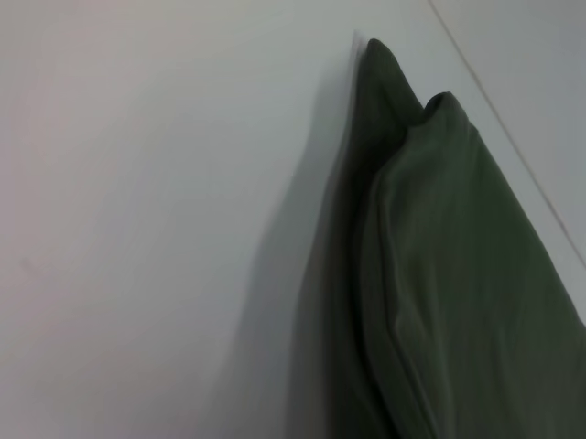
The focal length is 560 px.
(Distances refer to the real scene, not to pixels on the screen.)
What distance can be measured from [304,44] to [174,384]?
0.468 feet

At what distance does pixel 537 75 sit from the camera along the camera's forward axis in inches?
18.34

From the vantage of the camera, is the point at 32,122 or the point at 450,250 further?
the point at 450,250

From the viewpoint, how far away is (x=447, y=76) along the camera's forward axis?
0.33 m

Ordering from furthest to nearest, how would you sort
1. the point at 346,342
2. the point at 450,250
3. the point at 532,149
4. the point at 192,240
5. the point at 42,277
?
1. the point at 532,149
2. the point at 450,250
3. the point at 346,342
4. the point at 192,240
5. the point at 42,277

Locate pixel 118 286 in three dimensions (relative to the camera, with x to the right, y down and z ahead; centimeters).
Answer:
(-4.3, 1.7, 14.5)

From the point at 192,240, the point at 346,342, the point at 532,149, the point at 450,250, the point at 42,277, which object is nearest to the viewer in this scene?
the point at 42,277

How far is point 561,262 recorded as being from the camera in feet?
1.39

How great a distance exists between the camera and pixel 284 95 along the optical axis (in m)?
0.21

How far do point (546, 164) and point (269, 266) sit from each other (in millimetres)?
332

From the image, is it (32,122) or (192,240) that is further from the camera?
(192,240)

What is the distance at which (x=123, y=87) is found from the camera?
0.16m

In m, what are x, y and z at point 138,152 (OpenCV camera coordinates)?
(-0.041, -0.020, 0.157)

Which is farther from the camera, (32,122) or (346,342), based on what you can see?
(346,342)

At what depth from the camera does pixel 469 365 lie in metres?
0.27

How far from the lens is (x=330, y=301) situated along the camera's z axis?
0.21 m

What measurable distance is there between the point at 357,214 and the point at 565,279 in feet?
0.89

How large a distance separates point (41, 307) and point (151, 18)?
92 mm

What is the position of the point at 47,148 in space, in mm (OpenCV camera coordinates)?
(-58, -18, 137)

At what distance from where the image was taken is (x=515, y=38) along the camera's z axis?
1.432 feet

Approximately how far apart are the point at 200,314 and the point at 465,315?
6.29 inches

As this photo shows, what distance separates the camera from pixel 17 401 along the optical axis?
12.2 centimetres
